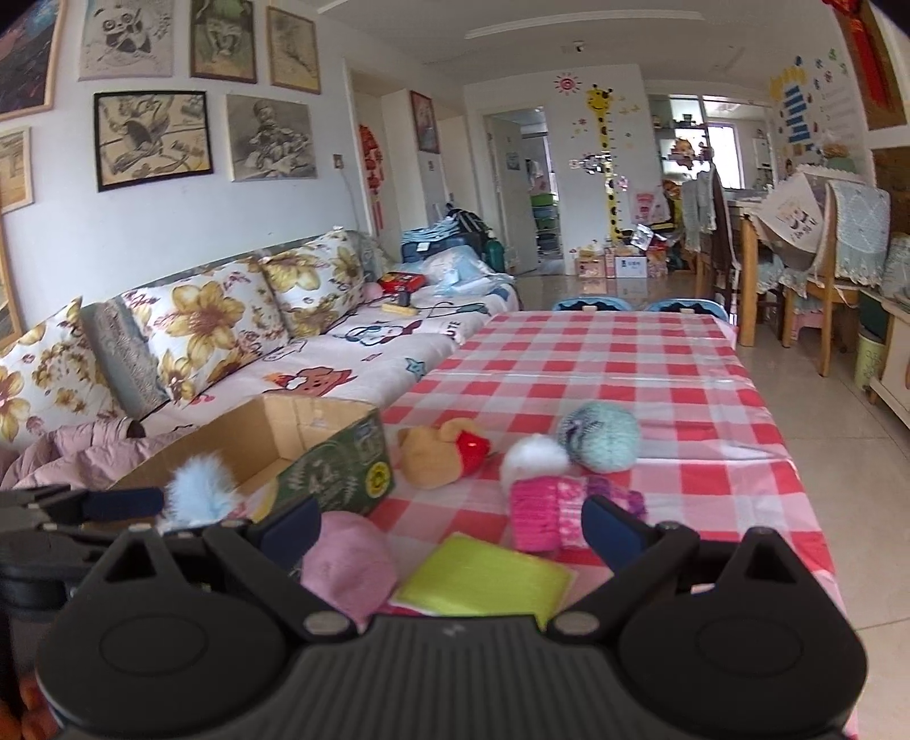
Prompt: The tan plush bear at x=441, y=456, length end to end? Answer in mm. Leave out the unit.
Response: 98

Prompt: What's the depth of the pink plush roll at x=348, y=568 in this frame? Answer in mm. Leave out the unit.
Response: 265

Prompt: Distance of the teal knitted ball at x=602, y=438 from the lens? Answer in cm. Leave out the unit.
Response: 40.6

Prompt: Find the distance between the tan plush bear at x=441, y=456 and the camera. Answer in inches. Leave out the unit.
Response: 16.3

